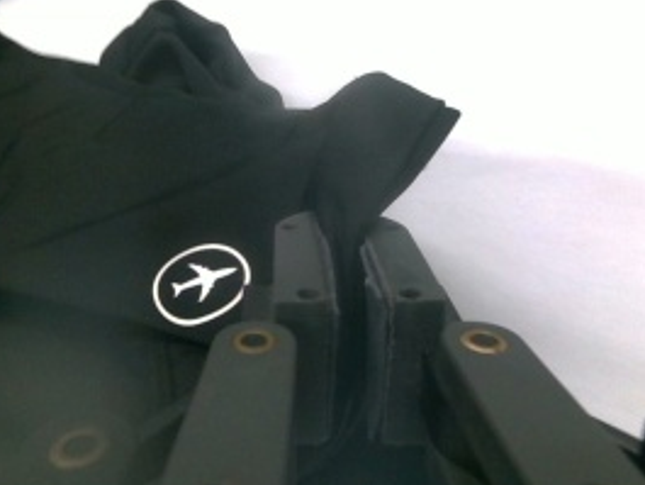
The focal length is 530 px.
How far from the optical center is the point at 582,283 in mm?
148

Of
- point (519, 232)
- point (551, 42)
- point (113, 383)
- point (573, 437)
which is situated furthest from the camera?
point (551, 42)

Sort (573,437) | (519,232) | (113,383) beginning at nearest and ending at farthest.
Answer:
(573,437) < (113,383) < (519,232)

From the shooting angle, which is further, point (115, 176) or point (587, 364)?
point (115, 176)

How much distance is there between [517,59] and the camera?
0.666 feet

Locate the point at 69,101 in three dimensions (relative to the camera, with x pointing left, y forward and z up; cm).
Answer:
(9.7, 19.6, 5.4)

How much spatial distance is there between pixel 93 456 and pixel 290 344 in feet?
0.088

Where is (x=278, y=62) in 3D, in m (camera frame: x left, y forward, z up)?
(0.020, 0.238, 0.082)

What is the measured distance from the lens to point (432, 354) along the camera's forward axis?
7.6 centimetres

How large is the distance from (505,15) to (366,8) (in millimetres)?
63

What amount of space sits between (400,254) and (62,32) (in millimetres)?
309

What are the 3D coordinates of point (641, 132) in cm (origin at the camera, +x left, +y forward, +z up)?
(-10.0, 17.1, 3.5)

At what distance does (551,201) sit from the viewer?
6.49 inches

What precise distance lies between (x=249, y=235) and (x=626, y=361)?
100 mm

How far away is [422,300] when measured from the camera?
0.077 meters

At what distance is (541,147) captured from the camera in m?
0.177

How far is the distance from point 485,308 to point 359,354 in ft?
0.225

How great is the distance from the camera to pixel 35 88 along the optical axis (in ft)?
0.665

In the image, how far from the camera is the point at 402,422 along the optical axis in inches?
3.19

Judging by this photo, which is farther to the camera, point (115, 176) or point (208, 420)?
point (115, 176)

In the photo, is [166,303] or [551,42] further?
[551,42]

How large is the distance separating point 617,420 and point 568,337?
0.86 inches

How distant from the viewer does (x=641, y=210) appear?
6.14 inches
